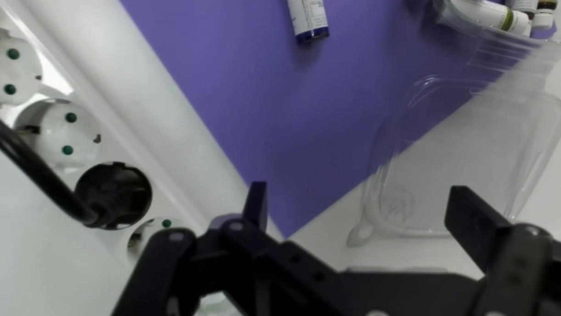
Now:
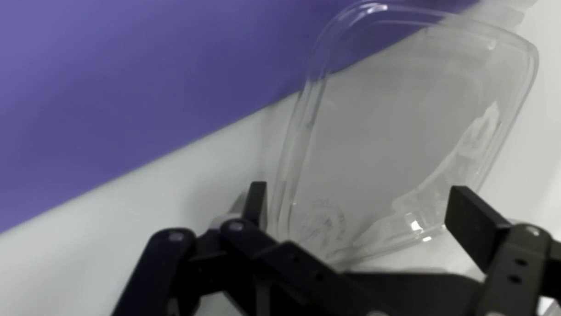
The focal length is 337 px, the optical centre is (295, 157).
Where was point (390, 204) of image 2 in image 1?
hidden
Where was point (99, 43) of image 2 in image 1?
[329, 136]
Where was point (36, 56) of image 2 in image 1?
[307, 147]
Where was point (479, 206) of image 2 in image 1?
on the gripper
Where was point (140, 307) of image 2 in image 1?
on the gripper
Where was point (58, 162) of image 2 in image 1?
[316, 192]
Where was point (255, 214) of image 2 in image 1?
on the gripper
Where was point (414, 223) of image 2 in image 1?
hidden
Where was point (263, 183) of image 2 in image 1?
on the gripper
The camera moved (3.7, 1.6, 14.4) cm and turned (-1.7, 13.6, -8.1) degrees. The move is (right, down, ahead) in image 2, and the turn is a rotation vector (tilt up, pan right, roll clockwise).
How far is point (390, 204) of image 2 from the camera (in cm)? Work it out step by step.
Same point in image 1: hidden, so can't triangulate
Estimated depth ≈ 22.4 cm
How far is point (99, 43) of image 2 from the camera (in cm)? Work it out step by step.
Same point in image 1: (329, 136)
Lens distortion: small
Corrected for the turn = (329, 136) rotated by (1.7, -13.6, 8.1) degrees = (252, 125)
Disparity in x = 252 - 99 = 153 px
Pixels from centre = 252 - 295 = -43 px
Depth = (focal length × move right - pixels from centre × move ahead) / disparity = (337 × 3.7 - (-43) × 14.4) / 153 = (1246.9 - (-619.2)) / 153 = 1866.1 / 153 = 12.2 cm
